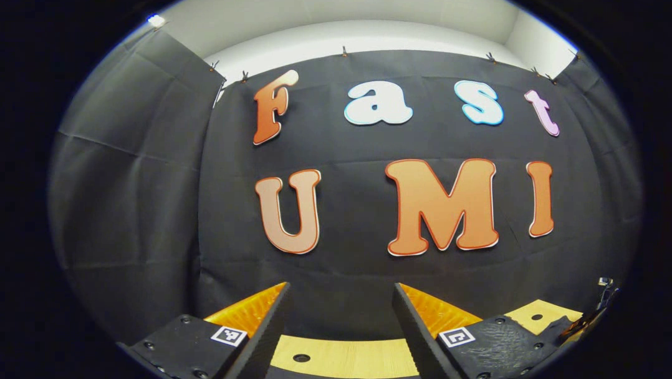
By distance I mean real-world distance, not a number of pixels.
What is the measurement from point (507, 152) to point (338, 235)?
670 millimetres

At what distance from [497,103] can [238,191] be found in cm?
110.4

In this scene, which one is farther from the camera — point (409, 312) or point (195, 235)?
point (195, 235)

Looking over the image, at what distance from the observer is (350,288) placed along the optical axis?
586 mm

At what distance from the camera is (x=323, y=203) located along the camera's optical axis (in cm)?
66.2

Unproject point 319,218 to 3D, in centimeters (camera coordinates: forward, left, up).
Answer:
(65.8, 5.6, -11.1)

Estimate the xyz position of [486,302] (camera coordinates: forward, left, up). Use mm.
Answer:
(414, -500, -416)

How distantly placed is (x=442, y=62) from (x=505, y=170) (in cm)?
57.5

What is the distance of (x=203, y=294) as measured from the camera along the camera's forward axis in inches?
23.61

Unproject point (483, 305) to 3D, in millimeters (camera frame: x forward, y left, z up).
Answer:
(416, -490, -426)

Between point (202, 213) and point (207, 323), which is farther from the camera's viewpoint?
point (202, 213)

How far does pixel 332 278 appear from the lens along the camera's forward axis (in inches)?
24.01

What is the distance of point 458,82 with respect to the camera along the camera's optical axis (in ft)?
1.85

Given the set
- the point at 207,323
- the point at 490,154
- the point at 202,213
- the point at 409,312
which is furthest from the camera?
the point at 202,213

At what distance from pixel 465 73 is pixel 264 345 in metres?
0.99

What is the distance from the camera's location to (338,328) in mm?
566

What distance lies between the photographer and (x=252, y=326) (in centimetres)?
7.4

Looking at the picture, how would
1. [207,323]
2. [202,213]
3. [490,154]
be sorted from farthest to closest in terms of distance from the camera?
[202,213] → [490,154] → [207,323]

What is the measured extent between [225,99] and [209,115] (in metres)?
0.12

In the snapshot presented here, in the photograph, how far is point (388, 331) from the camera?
20.60 inches

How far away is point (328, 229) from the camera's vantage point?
0.64 meters

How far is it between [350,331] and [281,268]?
1.250 feet
